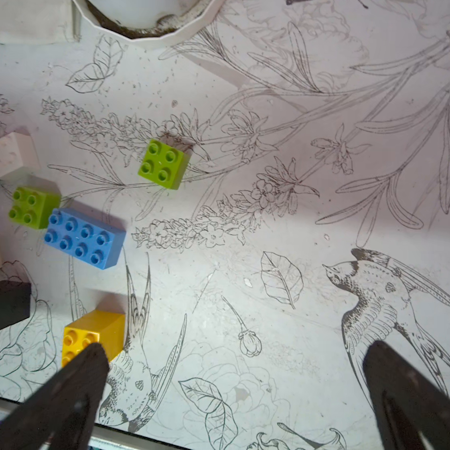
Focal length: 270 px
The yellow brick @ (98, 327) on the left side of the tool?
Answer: yes
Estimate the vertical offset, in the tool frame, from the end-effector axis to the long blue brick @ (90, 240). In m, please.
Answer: down 0.044 m
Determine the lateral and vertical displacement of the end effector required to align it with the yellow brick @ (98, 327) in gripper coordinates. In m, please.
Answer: left 0.114 m, down 0.097 m
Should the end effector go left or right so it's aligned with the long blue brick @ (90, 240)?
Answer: left
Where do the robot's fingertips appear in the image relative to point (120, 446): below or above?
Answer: above
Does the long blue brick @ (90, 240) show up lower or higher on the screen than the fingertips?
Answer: higher
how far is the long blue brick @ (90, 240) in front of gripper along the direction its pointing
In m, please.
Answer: roughly 0.136 m
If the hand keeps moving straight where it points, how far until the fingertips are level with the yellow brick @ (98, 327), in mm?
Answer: roughly 95 mm
